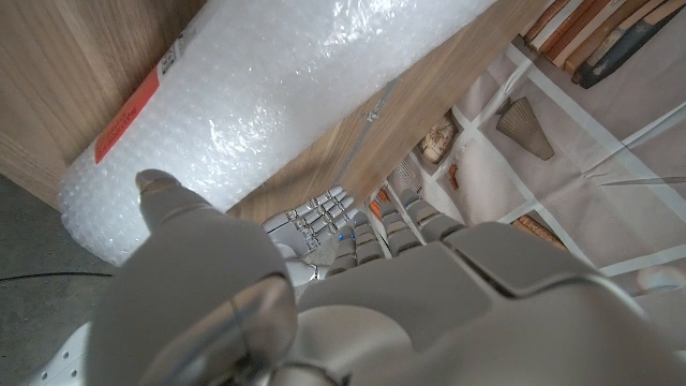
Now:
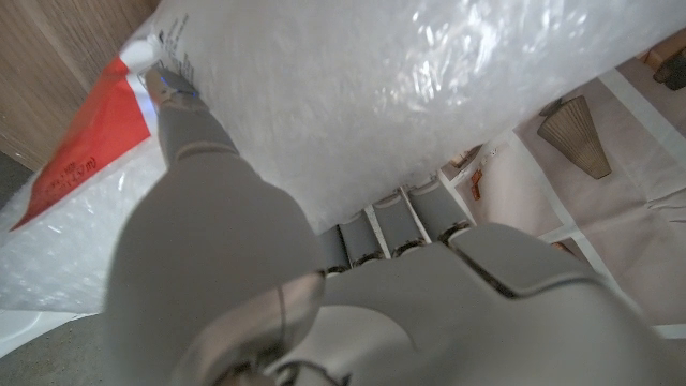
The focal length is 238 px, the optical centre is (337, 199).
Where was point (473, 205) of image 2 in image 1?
[453, 193]
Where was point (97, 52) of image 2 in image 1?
hidden
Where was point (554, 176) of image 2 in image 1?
[514, 161]
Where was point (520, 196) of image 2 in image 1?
[490, 181]
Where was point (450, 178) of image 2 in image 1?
[431, 173]
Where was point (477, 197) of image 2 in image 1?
[456, 187]
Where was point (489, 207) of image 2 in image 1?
[466, 194]
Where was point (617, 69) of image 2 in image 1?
[546, 74]
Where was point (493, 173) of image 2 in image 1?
[466, 165]
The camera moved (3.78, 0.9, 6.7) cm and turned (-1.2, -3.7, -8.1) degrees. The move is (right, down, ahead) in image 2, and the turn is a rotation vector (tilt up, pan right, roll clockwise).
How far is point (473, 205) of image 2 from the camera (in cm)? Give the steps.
Same point in image 1: (453, 193)
Lens distortion: small
With the camera's turn undone = (453, 193) rotated by (1.2, 3.7, 8.1) degrees = (473, 206)
Shift in y = 206 − 205 = 1 px, too small to triangulate
Depth by eye ≈ 58.4 cm
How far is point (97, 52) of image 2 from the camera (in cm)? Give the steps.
Same point in image 1: hidden, so can't triangulate
Depth by eye ≈ 20.6 cm
